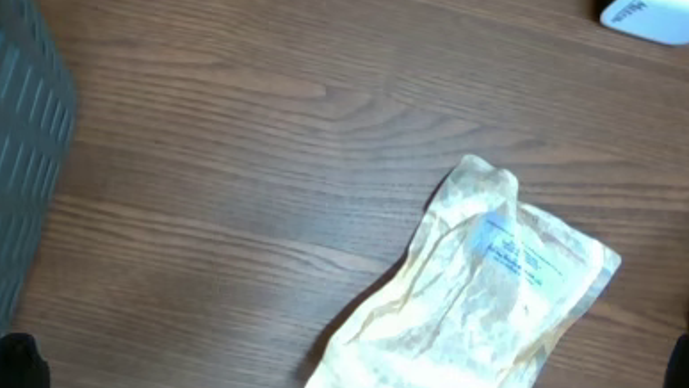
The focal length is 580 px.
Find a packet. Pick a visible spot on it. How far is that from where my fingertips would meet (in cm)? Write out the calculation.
Where the fingertips would meet: pixel (322, 368), depth ≈ 9.5 cm
Packet: pixel (435, 358), depth ≈ 41.4 cm
Forward = object depth − fingertip depth = 41.4 − 9.5 = 31.9 cm
Right of the fingertips ≈ 7.7 cm
Down from the fingertips ≈ 10.6 cm
Total distance = √(forward² + right² + down²) = √(31.9² + 7.7² + 10.6²) = 34.5 cm
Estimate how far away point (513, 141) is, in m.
0.473
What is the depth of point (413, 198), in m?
0.454
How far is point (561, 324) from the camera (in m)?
0.430
